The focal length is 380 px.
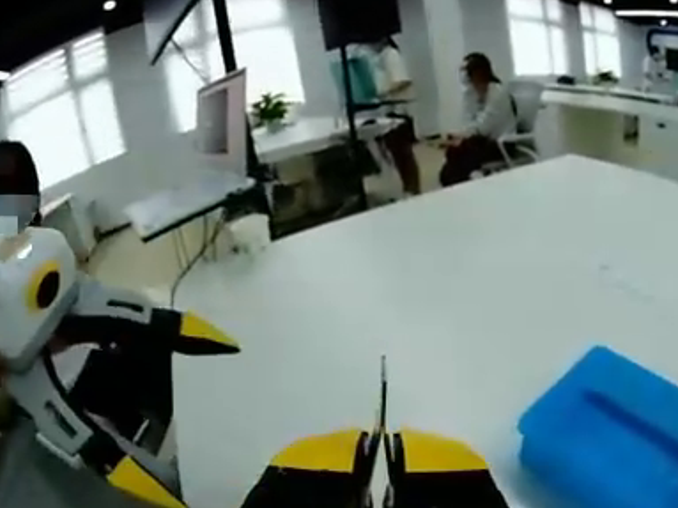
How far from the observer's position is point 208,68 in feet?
12.850

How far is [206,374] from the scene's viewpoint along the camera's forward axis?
42.3 cm

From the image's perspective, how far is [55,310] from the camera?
0.577 ft

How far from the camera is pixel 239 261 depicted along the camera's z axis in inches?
27.84

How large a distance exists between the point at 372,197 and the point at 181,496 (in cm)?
230.2

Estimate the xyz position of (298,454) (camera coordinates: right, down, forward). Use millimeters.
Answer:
(-11, 50, 84)

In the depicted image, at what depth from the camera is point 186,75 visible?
3.925 m

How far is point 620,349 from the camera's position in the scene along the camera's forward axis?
12.18 inches

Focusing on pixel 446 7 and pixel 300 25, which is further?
pixel 300 25

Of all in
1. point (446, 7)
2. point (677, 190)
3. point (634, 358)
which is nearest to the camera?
point (634, 358)

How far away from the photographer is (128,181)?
4118mm

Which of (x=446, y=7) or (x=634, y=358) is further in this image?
(x=446, y=7)

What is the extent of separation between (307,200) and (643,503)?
281.1 cm

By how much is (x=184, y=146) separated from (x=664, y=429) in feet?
15.787

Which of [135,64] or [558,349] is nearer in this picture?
[558,349]

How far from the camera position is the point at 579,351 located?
0.328 m

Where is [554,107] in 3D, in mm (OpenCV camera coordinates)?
(1729, -1207, 2508)

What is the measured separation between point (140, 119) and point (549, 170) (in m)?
4.516

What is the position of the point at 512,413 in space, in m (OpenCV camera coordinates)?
(0.153, 0.145, 0.290)

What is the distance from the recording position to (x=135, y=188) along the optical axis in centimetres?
417.9

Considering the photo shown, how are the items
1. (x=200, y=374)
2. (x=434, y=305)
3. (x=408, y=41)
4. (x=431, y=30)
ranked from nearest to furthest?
1. (x=200, y=374)
2. (x=434, y=305)
3. (x=431, y=30)
4. (x=408, y=41)

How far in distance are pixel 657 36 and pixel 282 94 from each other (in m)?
6.216

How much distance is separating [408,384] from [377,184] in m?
2.191
